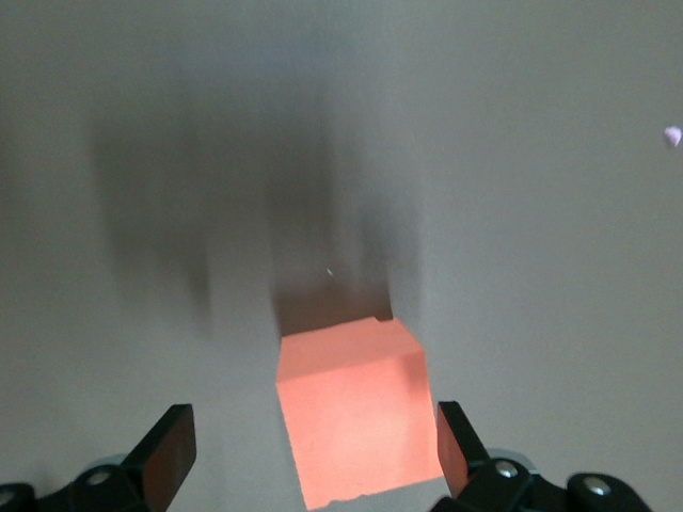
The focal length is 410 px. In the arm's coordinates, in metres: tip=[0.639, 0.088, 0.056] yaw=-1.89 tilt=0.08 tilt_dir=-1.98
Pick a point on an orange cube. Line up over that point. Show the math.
Orange cube: pixel (356, 411)
Where the gripper would land: (316, 396)
Offset right in the image ≈ 0.017 m
Offset up in the image ≈ -0.007 m
Image right, in the arm's axes = (cos(yaw), sin(yaw)) = (cos(-1.89), sin(-1.89)) = (-0.314, -0.949)
Image up, in the arm's axes = (-sin(yaw), cos(yaw)) = (0.949, -0.314)
Move = offset right × image right + offset up × image up = 0.017 × (-0.314, -0.949) + (-0.007) × (0.949, -0.314) = (-0.012, -0.014) m
Goal = tip + move = (0.639, 0.088) + (-0.012, -0.014) = (0.627, 0.074) m
Length of the move = √((-0.012)² + (-0.014)²) = 0.018 m
Lined up already (within 0.02 m)? 0.018 < 0.02, so yes
